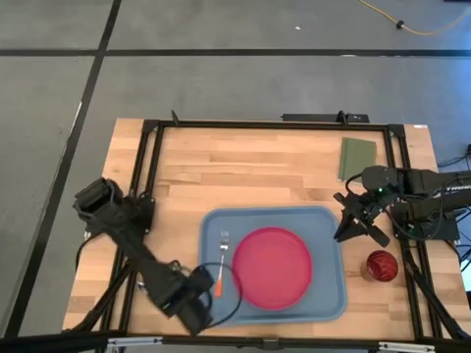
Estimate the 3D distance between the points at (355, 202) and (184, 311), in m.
0.46
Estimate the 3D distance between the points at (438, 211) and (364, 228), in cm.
26.5
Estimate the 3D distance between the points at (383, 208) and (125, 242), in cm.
60.4
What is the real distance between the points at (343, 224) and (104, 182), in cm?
58.7
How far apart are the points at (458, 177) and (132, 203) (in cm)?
86.2
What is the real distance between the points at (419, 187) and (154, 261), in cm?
61.7
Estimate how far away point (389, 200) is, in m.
0.79
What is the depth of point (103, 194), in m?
0.67
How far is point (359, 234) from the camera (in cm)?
81.6
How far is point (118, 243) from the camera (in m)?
0.62
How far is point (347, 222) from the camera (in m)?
0.83
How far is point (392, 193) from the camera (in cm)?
78.0
